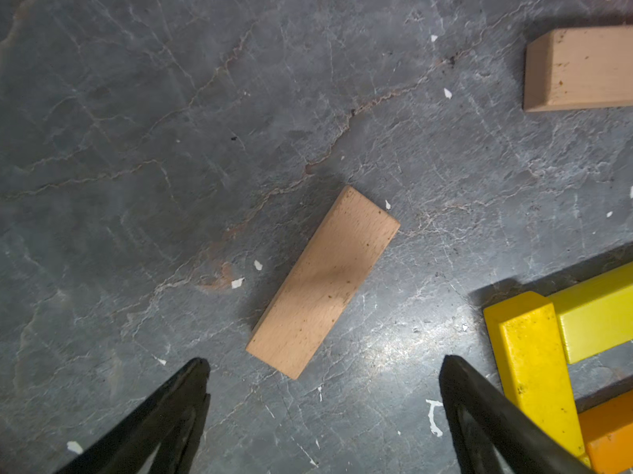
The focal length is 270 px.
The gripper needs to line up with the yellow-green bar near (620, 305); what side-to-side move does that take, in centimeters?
About 14.8cm to the right, I think.
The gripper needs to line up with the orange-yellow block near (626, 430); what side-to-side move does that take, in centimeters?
About 16.5cm to the right, I think.
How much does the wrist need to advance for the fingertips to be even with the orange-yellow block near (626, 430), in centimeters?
Looks like 2.0cm.
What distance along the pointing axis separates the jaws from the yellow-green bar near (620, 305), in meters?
The yellow-green bar near (620, 305): 0.039m.
